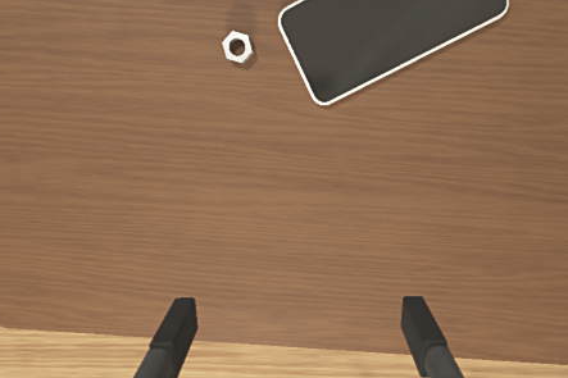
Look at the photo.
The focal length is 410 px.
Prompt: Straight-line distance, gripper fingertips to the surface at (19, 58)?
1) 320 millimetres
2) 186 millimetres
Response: 1)

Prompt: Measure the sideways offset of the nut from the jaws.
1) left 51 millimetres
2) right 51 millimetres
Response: 1)

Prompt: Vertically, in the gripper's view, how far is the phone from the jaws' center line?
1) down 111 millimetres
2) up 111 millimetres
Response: 2)

